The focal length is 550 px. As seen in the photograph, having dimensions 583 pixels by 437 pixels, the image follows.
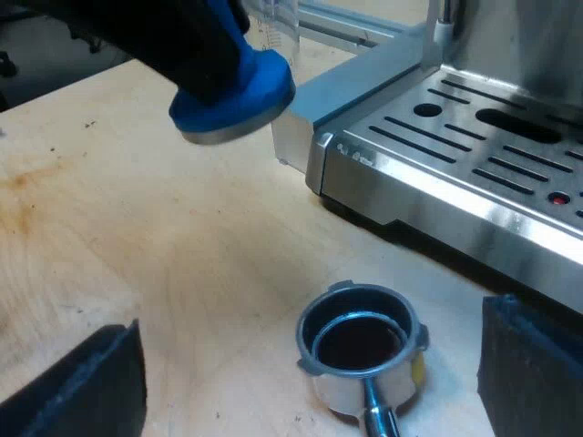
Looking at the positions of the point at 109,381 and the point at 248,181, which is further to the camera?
the point at 248,181

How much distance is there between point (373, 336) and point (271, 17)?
0.939 ft

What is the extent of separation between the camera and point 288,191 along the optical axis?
1.369ft

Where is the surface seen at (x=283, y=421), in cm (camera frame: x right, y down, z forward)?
(-0.8, 9.5, 27.5)

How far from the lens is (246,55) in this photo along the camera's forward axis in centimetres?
20.1

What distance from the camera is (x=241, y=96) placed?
199mm

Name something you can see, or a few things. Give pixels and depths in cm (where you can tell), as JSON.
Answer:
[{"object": "holder", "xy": [361, 341], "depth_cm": 28.7}, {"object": "measuring glass", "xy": [273, 26]}, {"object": "machine", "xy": [456, 174], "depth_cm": 31.9}, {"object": "tamper", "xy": [238, 91], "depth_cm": 19.9}, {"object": "table", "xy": [138, 228], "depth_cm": 40.2}]

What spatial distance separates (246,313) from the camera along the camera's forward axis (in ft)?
1.083

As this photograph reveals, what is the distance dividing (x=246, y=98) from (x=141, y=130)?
0.337 meters

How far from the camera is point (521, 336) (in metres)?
0.090

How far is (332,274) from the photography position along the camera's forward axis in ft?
1.140

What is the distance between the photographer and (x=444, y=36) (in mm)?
398

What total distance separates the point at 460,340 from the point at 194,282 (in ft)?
0.539

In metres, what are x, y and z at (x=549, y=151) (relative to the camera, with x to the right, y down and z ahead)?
(0.146, -0.045, 0.329)

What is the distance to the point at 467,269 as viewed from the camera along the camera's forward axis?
33.9cm

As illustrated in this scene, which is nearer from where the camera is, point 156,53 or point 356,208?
point 156,53

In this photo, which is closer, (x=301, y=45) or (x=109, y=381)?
(x=109, y=381)

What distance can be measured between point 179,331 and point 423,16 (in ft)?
1.597
